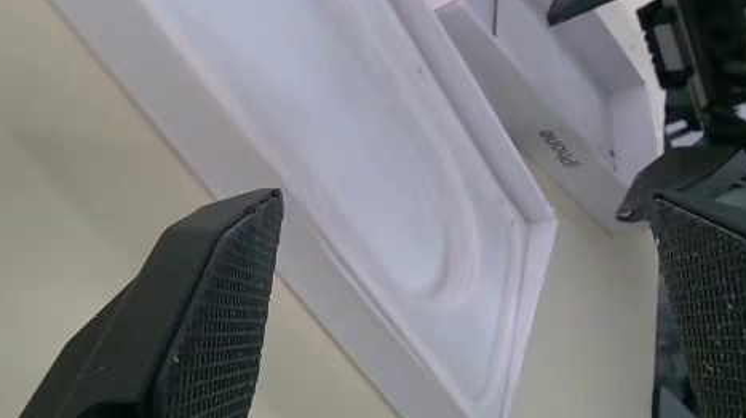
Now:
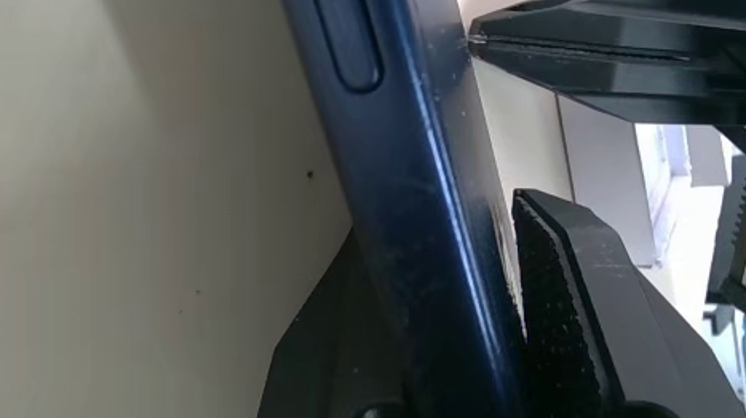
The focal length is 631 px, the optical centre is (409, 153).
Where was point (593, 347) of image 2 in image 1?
on the gripper
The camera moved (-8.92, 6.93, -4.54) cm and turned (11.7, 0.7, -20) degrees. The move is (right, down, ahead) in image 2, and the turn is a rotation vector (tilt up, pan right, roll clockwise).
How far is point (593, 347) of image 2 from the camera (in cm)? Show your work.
In image 1: it moves with the camera, so can't triangulate
Depth by eye ≈ 6.1 cm
